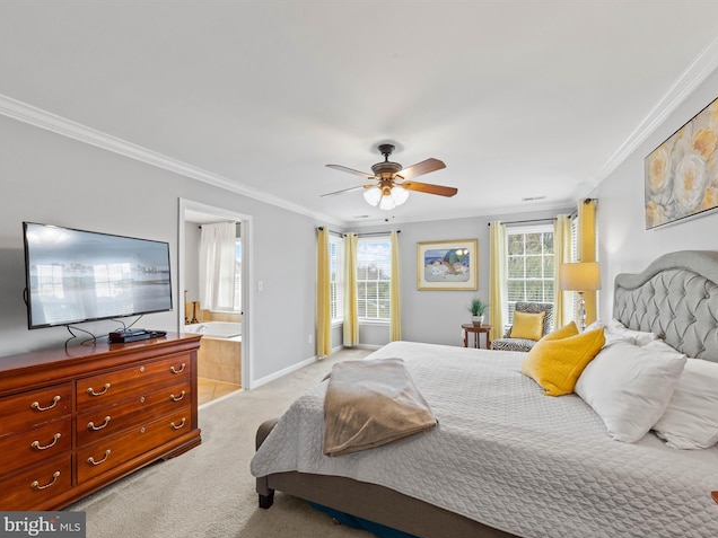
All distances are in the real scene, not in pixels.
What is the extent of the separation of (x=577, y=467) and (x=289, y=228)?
4.22 metres

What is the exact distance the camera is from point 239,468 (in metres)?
2.34

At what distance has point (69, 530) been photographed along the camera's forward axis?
1695mm

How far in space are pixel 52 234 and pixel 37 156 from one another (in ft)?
2.07

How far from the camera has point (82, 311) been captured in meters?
2.19

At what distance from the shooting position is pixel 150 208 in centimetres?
291

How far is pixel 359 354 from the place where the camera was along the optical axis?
5662 millimetres

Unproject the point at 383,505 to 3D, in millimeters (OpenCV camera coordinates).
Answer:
(119, 1177, 1591)

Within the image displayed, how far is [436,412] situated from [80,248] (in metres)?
2.53

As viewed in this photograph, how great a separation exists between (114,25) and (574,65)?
7.37ft

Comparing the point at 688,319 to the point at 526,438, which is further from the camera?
the point at 688,319

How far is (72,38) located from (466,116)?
2.22 m

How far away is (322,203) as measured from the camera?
187 inches

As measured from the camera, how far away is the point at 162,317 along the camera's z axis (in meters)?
2.97

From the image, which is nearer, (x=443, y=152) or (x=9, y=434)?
(x=9, y=434)

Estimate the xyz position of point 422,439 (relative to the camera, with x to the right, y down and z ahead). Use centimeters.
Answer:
(31, 83, 156)

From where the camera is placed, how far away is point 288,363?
4.69m

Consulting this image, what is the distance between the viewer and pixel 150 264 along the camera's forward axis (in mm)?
2659

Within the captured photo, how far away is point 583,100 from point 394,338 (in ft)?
14.4

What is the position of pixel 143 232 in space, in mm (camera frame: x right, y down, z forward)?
(-1906, -321, 2837)

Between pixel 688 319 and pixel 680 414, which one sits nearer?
pixel 680 414

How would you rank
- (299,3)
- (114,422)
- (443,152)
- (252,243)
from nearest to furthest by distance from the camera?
(299,3) → (114,422) → (443,152) → (252,243)

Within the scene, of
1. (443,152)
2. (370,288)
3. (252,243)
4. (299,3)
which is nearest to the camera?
(299,3)
